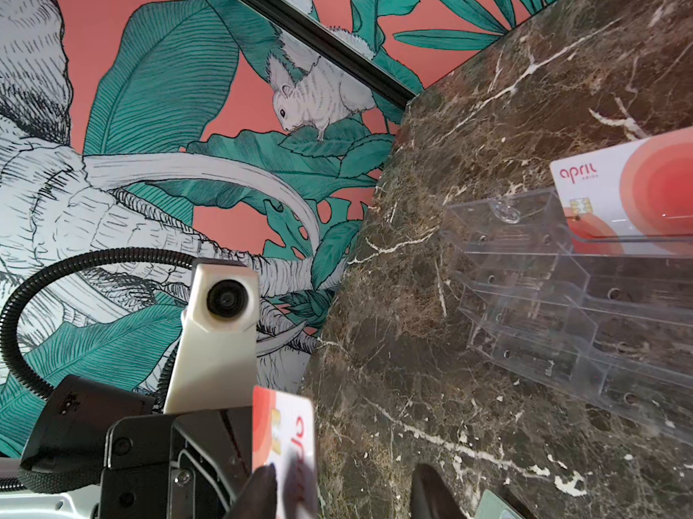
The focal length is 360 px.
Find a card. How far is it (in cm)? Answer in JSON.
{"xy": [667, 193], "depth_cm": 16.3}
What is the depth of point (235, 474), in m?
0.136
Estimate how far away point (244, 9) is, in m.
0.688
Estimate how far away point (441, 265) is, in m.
0.452
